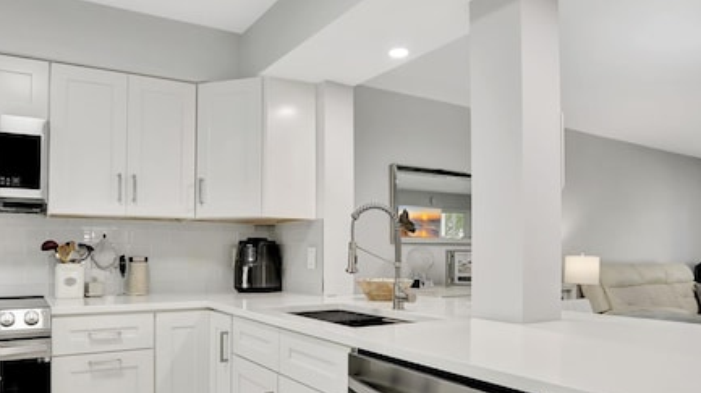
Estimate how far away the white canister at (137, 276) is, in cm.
295.9
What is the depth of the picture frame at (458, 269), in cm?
417.6
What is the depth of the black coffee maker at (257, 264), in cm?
312.3
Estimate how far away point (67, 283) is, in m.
2.711
